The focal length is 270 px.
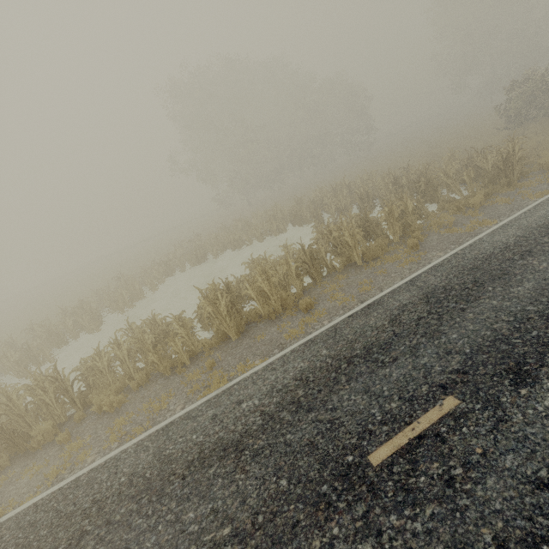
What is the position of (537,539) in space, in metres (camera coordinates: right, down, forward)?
(2.81, 2.84, 2.93)

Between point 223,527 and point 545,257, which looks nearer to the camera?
point 223,527

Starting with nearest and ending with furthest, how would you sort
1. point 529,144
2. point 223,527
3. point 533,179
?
point 223,527, point 533,179, point 529,144

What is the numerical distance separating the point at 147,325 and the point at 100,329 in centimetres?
784

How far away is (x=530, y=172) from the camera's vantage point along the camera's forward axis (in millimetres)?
12719

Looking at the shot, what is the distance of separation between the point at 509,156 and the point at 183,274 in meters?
21.2

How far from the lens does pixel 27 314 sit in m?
29.0

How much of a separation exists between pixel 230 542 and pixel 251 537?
33 centimetres

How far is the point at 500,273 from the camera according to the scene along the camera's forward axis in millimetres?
6934

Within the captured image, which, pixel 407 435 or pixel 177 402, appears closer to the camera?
pixel 407 435

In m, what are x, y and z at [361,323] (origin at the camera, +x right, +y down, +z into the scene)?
(2.31, 1.31, 7.29)

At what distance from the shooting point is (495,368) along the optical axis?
4746 millimetres

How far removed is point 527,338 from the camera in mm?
5023

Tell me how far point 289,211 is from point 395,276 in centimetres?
1417

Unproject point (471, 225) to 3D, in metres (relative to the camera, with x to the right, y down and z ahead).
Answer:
(7.33, -1.84, 10.22)

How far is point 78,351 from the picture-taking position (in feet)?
51.5

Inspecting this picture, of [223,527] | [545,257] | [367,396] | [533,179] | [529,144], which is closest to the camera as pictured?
[223,527]

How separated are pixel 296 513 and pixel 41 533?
5.20 m

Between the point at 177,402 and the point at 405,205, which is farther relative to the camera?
the point at 405,205

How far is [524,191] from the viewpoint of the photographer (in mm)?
10992

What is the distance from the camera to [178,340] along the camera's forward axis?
8.90 metres
